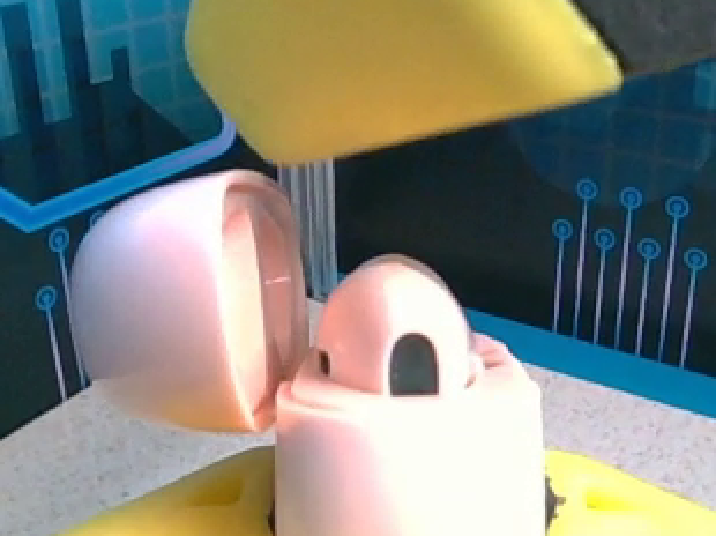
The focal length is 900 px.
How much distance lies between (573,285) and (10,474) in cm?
45.0

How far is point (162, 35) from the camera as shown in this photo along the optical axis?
0.694 m

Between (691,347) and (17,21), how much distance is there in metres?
0.556

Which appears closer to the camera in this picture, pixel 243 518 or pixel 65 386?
pixel 243 518

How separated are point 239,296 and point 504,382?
0.024m

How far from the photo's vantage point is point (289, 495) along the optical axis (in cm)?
6.5

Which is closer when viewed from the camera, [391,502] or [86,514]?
[391,502]

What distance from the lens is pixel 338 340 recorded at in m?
0.067

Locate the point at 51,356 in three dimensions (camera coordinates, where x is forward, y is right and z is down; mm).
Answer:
(682, -225, 64)

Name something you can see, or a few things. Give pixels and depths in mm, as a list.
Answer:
- lid [183, 306]: 73 mm
- earbud [398, 329]: 64 mm

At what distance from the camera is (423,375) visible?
6.4 cm

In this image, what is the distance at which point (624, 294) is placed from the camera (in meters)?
0.731

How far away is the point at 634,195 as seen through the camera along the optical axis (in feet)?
2.269

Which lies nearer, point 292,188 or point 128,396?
point 128,396

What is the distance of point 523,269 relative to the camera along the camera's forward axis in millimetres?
779

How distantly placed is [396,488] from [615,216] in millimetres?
681

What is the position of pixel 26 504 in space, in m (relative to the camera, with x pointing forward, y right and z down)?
(0.597, -0.210, 0.149)

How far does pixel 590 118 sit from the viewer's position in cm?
68.9
